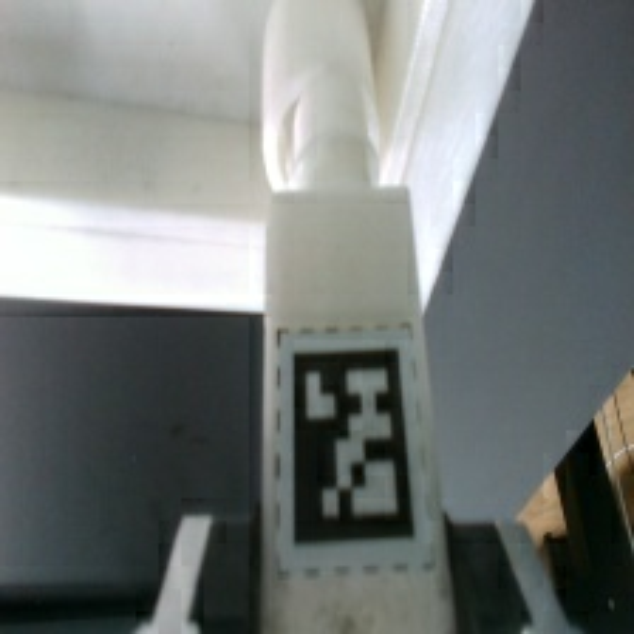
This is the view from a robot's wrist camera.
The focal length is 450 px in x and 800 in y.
Input: Please tell me the depth of the spot at pixel [213, 154] as seen from the camera.
Output: Looks like 14.6cm.
Input: How far does the spot at pixel [239, 49] sit from the spot at pixel [213, 154]?
Output: roughly 2.1cm
Input: What's the distance from my viewpoint to the spot at pixel [38, 80]?
Output: 13.9cm or so.
Input: Which is farther away in this picture, the spot at pixel [80, 307] or the spot at pixel [239, 49]?
Output: The spot at pixel [80, 307] is more distant.
Input: Of the spot at pixel [111, 573] and the spot at pixel [522, 89], which lies nearer to the camera?
Output: Looks like the spot at pixel [522, 89].
